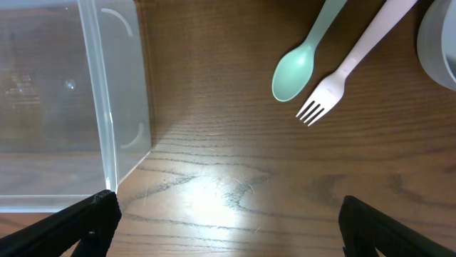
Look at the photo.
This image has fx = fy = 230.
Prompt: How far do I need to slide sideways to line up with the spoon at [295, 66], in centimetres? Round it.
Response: Right by 7 centimetres

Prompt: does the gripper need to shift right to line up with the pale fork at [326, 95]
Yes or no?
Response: Yes

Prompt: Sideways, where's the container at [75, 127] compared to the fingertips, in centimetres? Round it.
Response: Left by 17 centimetres

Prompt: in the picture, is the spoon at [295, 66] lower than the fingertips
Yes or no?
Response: No

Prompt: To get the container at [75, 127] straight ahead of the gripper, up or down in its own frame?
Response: Down

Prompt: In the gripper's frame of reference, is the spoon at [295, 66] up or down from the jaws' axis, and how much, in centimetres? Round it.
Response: Up by 3 centimetres

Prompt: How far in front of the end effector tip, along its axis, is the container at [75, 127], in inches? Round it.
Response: About 6 inches

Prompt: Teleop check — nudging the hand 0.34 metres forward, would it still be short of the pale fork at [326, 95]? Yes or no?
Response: No

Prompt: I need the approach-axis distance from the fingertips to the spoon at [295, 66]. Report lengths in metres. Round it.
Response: About 0.15 metres

